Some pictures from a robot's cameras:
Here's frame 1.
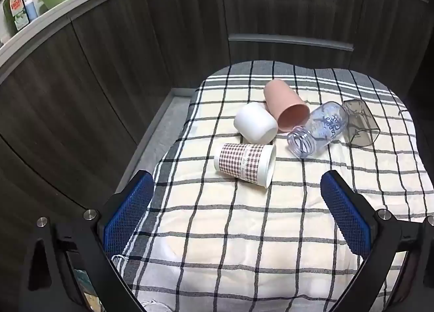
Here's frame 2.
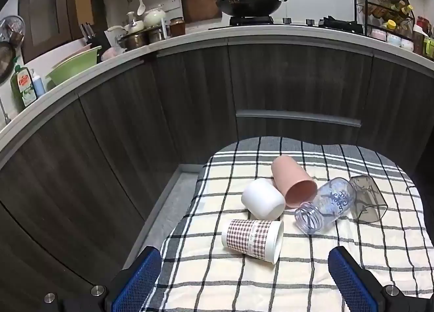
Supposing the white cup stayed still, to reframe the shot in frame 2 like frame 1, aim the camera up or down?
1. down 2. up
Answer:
1. down
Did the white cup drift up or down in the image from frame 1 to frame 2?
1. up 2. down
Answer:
2. down
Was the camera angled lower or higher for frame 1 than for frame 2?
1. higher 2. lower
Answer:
2. lower
